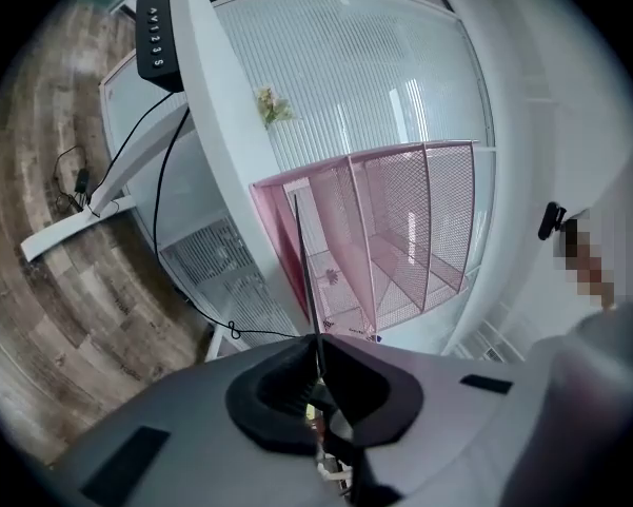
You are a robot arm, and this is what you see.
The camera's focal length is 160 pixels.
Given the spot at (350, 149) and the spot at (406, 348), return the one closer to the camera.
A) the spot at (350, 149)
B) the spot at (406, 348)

A) the spot at (350, 149)

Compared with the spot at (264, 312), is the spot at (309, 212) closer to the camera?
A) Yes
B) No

A) Yes

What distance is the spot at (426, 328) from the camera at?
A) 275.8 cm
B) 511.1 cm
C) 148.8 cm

C) 148.8 cm

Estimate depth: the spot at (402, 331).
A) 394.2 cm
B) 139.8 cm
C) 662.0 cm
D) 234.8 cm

B) 139.8 cm

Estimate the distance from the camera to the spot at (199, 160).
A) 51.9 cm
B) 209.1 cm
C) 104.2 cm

A) 51.9 cm

